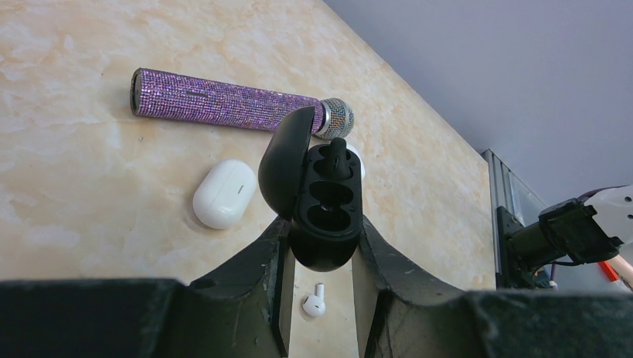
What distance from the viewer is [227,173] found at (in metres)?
0.270

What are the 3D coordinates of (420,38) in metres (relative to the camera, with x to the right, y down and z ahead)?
(0.226, -0.304, 0.714)

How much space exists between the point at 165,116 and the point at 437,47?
0.625m

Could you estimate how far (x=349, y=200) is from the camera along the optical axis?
123 millimetres

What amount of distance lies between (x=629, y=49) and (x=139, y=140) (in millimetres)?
814

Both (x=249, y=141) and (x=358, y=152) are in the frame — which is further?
(x=358, y=152)

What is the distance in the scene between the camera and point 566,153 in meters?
0.732

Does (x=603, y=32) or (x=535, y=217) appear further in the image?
(x=535, y=217)

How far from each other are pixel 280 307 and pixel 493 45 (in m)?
0.747

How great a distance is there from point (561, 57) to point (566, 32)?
0.047 m

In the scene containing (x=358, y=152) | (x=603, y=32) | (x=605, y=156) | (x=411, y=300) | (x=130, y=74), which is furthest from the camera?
(x=605, y=156)

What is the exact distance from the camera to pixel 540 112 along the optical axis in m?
0.706

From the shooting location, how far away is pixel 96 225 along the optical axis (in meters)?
0.216

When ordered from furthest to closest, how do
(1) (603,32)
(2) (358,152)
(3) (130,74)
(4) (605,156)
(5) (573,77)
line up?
1. (4) (605,156)
2. (5) (573,77)
3. (1) (603,32)
4. (2) (358,152)
5. (3) (130,74)

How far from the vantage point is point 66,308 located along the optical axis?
32 mm

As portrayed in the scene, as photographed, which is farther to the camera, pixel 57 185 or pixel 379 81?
pixel 379 81

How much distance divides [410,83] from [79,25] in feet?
2.126

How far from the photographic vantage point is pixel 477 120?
764 mm

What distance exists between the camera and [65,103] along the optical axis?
9.74 inches

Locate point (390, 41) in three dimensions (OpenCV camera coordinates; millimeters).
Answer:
(165, -306, 738)

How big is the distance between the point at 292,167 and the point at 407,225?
13.33 inches

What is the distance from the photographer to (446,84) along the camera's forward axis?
2.444 ft

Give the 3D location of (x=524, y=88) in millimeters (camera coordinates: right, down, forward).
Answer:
(440, -191, 693)
